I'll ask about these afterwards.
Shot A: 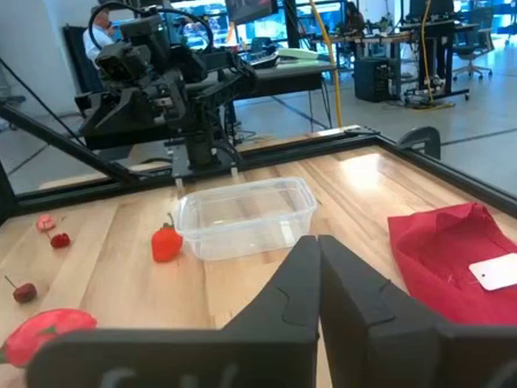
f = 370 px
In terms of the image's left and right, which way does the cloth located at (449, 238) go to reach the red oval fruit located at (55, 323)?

Left

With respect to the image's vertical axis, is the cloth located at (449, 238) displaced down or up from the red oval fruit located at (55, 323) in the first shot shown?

Up

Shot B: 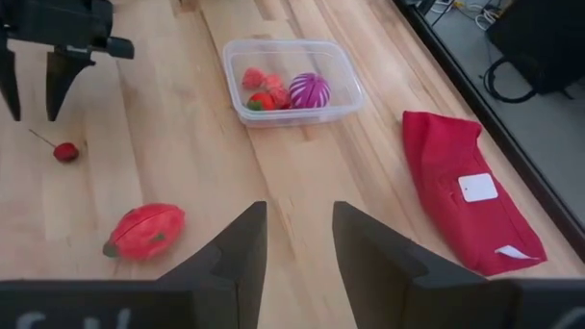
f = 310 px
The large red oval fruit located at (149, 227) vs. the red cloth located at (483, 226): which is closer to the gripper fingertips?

The large red oval fruit

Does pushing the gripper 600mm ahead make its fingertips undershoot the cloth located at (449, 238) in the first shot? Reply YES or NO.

NO

